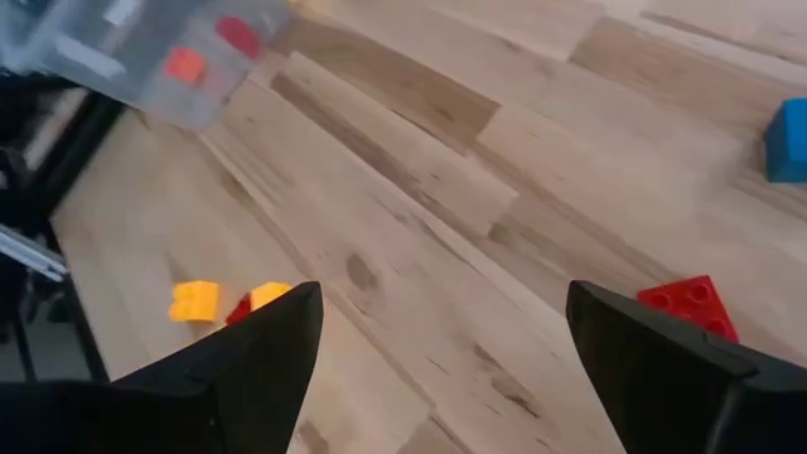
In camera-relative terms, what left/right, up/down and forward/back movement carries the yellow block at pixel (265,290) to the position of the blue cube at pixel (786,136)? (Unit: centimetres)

right by 26.9 cm, then up by 8.5 cm, then back by 11.2 cm

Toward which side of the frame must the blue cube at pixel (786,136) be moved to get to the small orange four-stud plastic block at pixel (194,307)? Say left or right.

left

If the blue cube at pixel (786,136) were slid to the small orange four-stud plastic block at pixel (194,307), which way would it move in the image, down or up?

down

